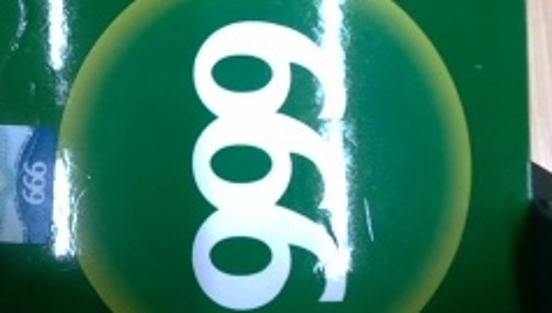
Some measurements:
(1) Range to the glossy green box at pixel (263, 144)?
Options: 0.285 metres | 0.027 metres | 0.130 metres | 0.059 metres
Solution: 0.059 metres
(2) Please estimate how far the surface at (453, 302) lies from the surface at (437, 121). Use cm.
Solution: 2.2 centimetres.
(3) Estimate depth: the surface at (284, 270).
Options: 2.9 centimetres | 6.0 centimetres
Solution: 6.0 centimetres
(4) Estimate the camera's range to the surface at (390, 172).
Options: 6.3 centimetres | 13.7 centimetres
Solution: 6.3 centimetres
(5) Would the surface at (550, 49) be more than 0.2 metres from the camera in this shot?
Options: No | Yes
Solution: Yes
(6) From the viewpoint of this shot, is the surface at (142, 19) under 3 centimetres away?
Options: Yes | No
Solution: No
